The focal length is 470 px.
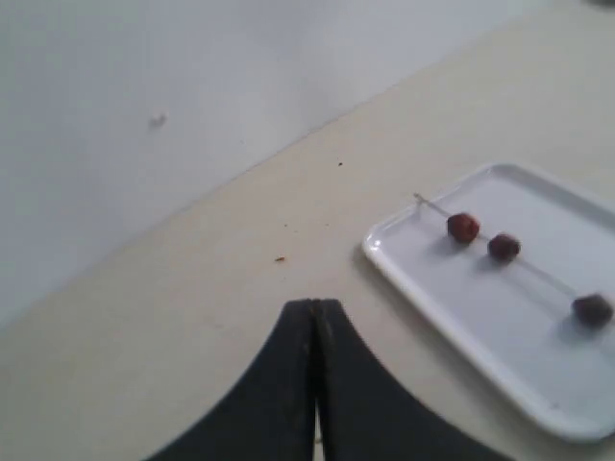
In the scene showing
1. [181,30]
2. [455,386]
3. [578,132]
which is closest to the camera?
[455,386]

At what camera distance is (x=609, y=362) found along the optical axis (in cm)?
31.0

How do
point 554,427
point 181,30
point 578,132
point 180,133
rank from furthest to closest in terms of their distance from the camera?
point 180,133 → point 181,30 → point 578,132 → point 554,427

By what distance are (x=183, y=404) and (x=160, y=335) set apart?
91 mm

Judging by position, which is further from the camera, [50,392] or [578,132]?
[578,132]

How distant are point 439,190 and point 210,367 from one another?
0.28 m

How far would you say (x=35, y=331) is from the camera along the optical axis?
553mm

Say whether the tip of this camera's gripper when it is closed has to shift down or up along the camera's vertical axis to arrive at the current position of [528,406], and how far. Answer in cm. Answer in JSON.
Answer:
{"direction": "down", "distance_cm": 9.3}

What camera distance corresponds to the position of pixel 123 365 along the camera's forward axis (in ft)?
1.52

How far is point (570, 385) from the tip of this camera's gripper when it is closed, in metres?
0.27

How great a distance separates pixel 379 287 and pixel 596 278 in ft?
0.55

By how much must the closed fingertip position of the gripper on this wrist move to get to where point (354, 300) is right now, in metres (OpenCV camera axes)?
(0.042, 0.050, 0.305)

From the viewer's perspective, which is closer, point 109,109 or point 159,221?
point 109,109

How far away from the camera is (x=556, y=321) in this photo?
345 millimetres

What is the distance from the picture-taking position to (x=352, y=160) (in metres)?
0.60

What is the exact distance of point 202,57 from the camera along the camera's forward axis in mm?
562

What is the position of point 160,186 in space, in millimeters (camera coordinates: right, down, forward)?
(-187, -29, 612)

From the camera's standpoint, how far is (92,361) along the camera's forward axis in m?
0.48

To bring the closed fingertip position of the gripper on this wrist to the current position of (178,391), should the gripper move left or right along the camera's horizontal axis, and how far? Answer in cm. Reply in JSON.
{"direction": "left", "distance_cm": 11.3}

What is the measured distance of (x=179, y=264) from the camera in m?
0.56

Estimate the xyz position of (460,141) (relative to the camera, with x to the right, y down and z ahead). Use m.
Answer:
(0.183, -0.079, 0.559)

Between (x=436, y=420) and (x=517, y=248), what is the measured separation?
0.36 m

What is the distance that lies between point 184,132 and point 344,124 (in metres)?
0.23

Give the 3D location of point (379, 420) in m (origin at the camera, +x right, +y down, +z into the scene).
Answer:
(0.010, 0.030, 0.067)

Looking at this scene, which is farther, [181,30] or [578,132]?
[181,30]

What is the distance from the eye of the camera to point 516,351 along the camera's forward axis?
0.34 m

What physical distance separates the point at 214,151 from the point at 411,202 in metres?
0.27
